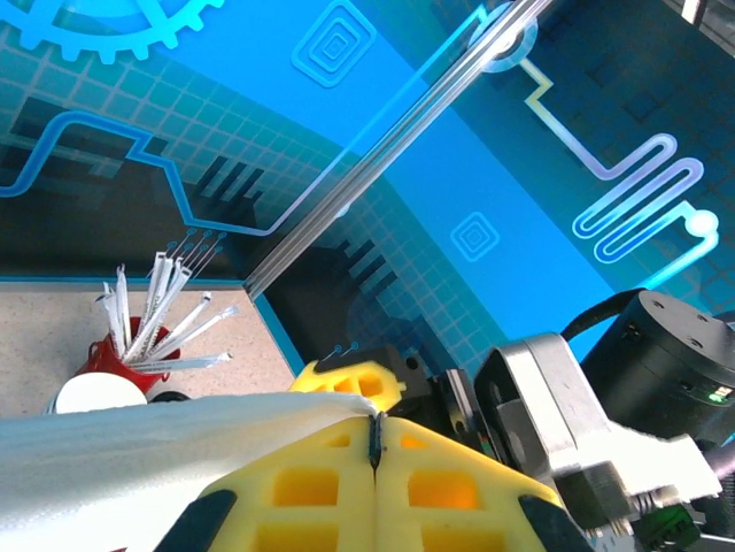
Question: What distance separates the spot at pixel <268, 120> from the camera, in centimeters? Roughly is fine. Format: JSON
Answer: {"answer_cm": 70}

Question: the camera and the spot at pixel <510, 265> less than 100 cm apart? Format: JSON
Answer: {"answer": true}

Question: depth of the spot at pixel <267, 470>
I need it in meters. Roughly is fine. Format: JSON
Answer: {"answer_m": 0.07}

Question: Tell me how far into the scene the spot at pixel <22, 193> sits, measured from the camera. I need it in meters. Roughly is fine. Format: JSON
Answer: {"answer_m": 0.56}

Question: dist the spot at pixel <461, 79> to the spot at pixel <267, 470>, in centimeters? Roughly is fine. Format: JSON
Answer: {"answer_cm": 89}

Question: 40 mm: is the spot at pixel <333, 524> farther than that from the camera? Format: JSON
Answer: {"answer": true}

